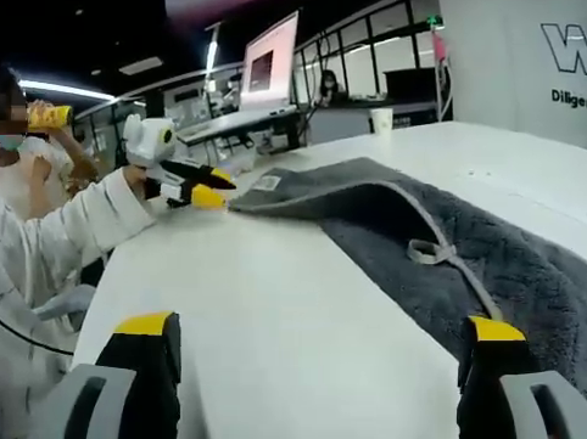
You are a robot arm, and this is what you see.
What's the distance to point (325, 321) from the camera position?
0.6 ft
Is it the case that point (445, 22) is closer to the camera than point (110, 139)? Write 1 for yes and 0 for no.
1
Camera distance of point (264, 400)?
0.4 ft
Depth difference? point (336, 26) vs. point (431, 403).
13.4 ft
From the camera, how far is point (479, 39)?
5.1 ft
